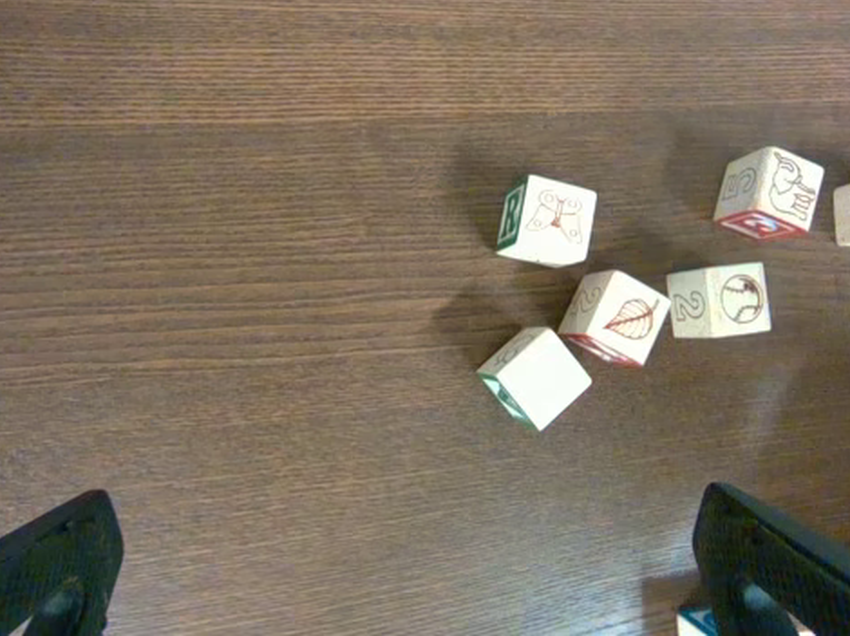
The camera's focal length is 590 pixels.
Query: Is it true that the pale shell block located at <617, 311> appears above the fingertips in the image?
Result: yes
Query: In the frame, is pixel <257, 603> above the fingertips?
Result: no
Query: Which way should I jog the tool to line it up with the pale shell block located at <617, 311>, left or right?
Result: right
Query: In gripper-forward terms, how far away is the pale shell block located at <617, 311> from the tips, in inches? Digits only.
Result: 5.8
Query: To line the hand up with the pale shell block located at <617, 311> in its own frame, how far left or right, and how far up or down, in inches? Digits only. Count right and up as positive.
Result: 3.4, -1.3
